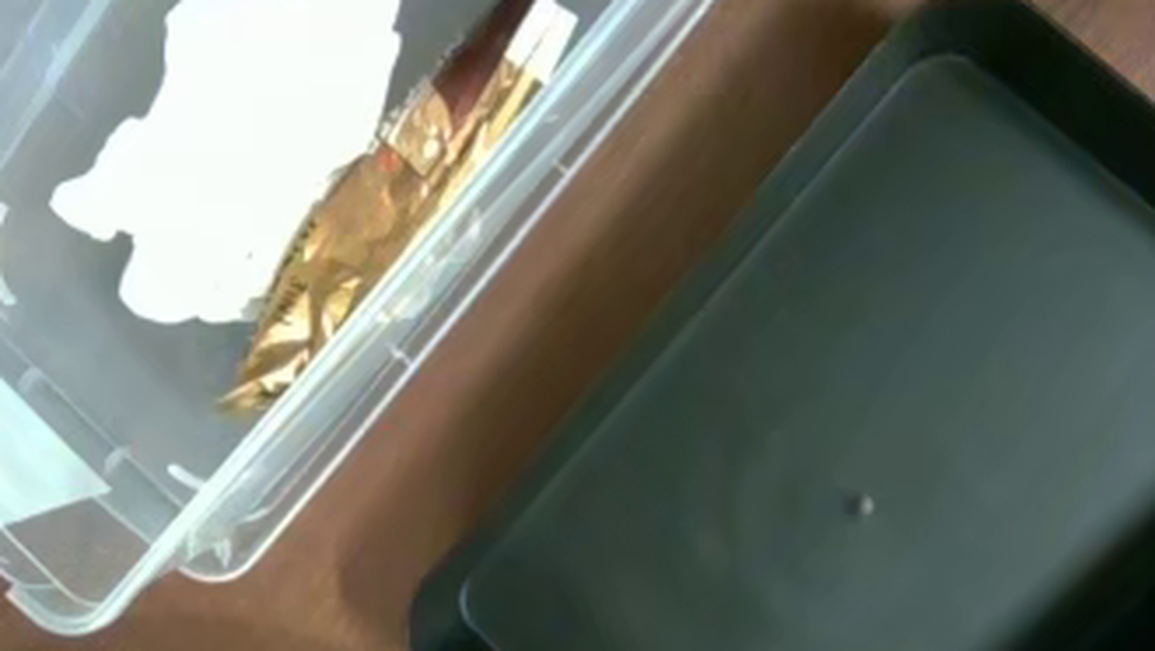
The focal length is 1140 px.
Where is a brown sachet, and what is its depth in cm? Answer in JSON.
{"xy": [449, 127], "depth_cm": 36.3}
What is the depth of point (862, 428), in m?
0.38
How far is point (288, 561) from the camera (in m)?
0.44
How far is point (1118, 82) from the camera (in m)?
0.32
